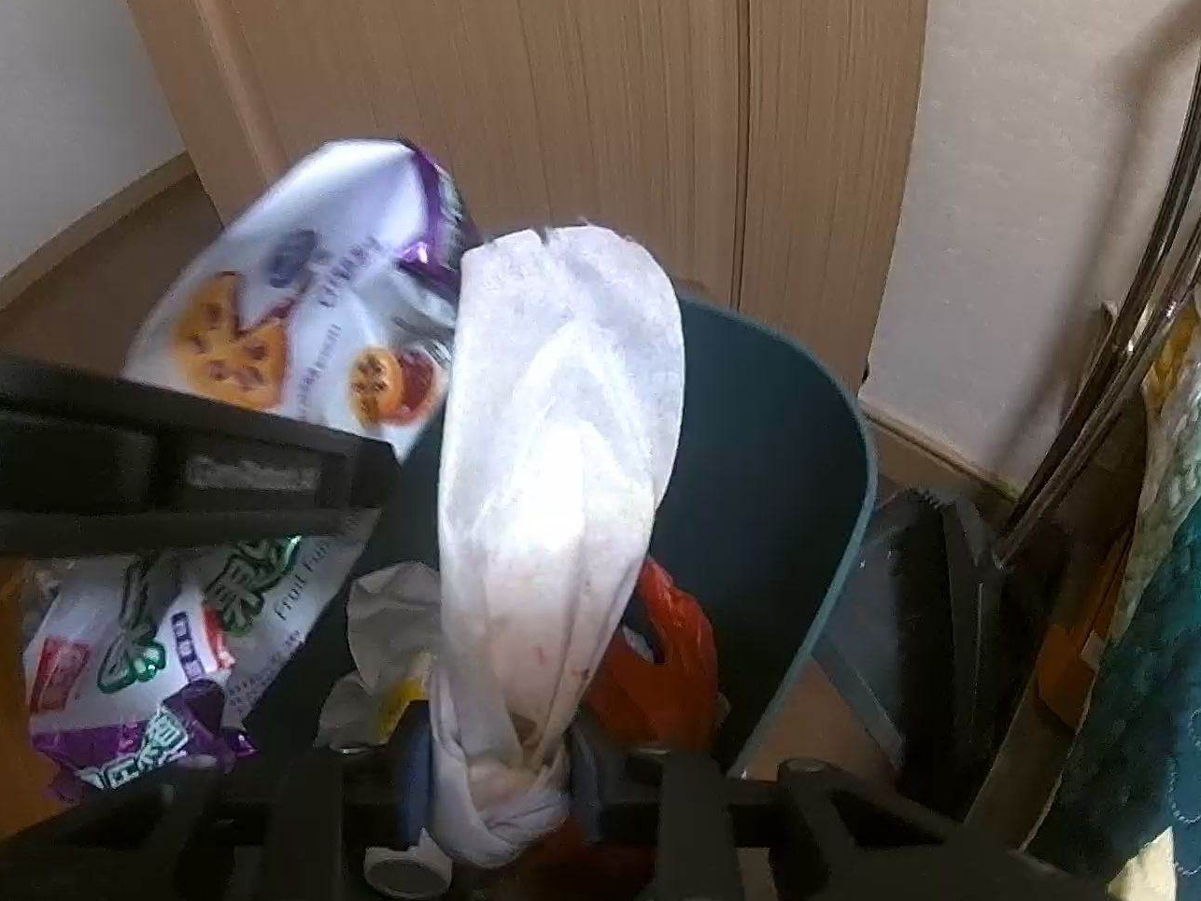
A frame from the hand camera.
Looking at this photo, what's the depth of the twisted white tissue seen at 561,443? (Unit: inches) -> About 4.9 in
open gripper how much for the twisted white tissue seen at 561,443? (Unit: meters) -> About 0.037 m
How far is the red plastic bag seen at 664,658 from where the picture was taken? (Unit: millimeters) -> About 277 mm
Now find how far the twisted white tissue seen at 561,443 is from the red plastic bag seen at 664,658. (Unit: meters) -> About 0.175 m
